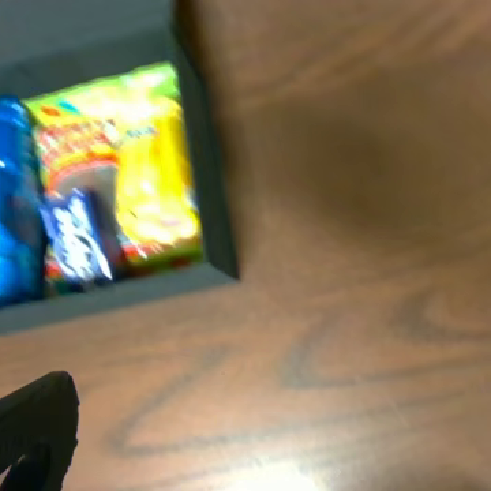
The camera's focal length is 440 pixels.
is the blue snack bar at <67, 213> thinner than 0.02 meters across
(a) No (b) Yes
a
What does the blue snack bar at <67, 213> measure lengthwise?
(a) 0.061 meters (b) 0.240 meters (c) 0.096 meters (d) 0.152 meters
a
What's the range from the camera to the blue snack bar at <67, 213>?
(a) 0.609 meters (b) 0.432 meters (c) 0.306 meters (d) 0.860 meters
c
